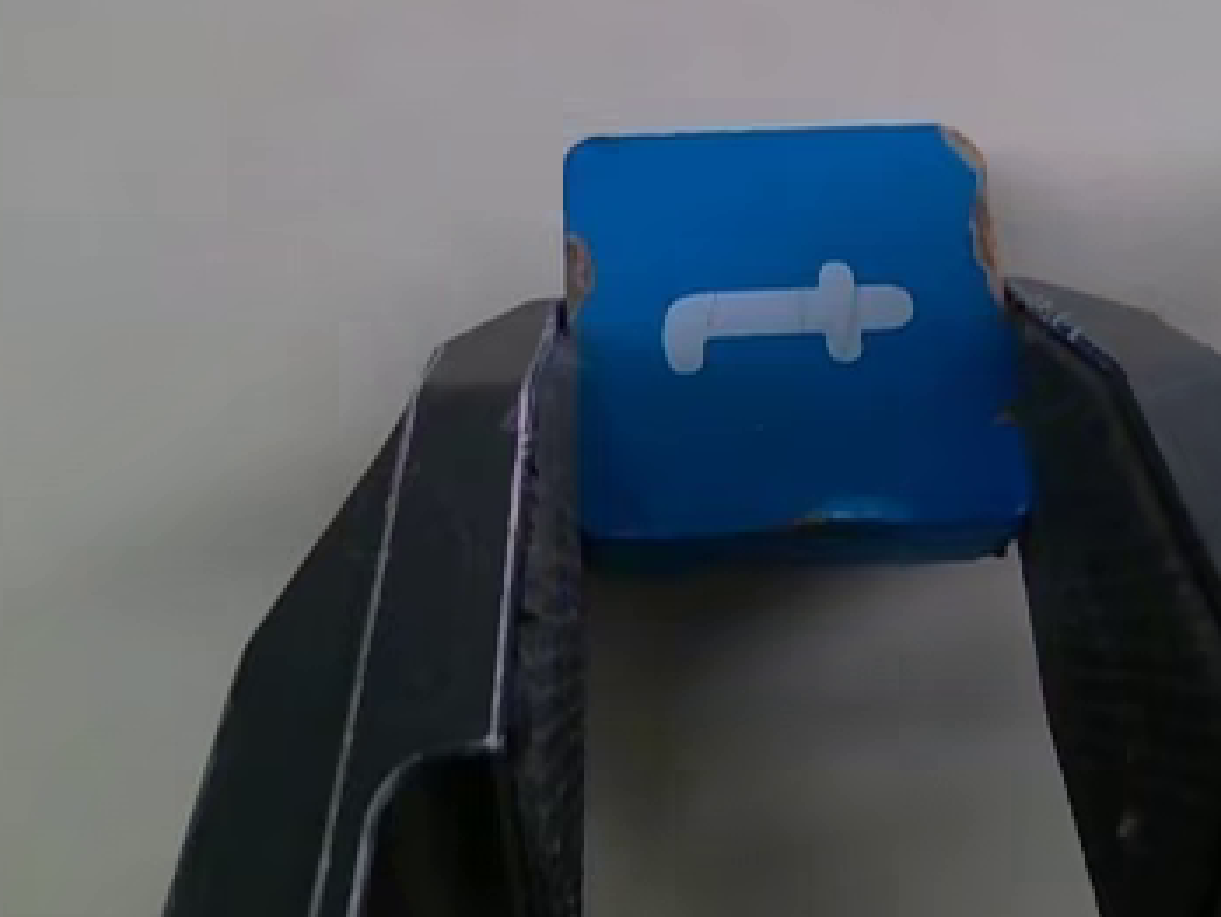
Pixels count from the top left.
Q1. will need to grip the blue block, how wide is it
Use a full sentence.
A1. The blue block measures 2.9 cm across.

